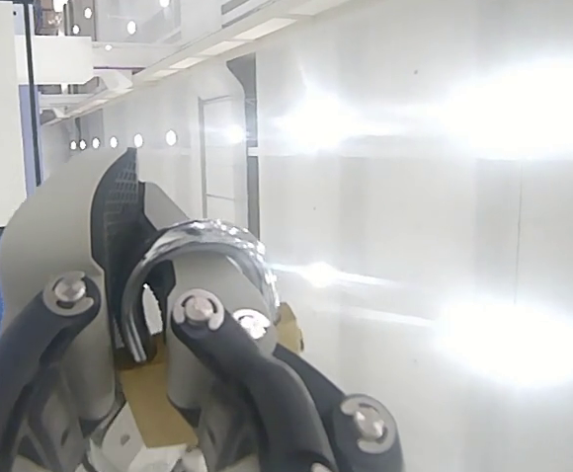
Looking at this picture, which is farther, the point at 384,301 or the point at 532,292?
the point at 384,301

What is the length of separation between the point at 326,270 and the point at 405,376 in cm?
108.7

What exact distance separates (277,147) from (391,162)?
137.1 centimetres

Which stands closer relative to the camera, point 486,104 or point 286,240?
point 486,104

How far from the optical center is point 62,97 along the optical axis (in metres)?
6.987

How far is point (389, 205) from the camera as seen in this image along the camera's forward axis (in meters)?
4.146

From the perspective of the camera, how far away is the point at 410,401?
14.017 feet

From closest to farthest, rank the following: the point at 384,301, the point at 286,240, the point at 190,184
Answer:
the point at 384,301 < the point at 286,240 < the point at 190,184

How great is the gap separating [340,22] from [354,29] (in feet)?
0.624

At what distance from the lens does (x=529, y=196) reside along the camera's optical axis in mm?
3430

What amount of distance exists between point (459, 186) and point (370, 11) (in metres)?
1.630

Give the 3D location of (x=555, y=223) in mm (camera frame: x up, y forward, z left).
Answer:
(86, 3358, -1607)

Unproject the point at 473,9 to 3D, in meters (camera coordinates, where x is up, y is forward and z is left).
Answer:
(1.552, 3.505, -1.270)

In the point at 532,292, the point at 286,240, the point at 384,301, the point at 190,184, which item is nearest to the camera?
the point at 532,292

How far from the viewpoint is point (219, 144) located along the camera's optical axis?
19.579 feet

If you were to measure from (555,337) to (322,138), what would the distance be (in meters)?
2.304

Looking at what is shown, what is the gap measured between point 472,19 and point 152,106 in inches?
191.79

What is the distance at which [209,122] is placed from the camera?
239.21 inches

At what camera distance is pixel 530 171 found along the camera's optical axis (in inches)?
133.64

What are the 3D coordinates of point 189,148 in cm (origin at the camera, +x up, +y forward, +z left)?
(123.5, 659.8, 133.8)

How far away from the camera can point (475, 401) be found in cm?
390.1

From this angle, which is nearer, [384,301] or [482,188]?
[482,188]

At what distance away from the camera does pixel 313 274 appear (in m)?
4.827
